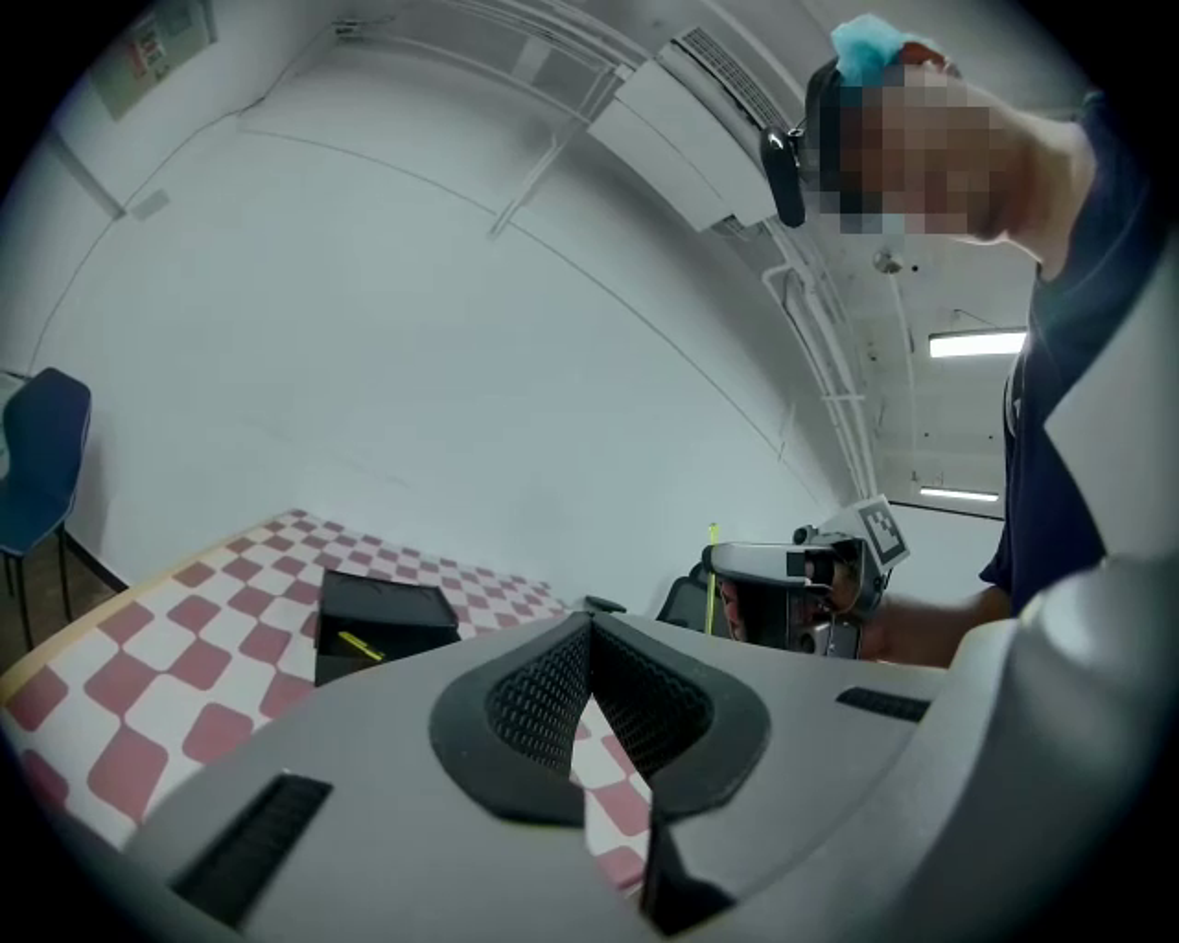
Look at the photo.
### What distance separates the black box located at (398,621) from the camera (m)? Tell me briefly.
The depth is 0.386 meters.

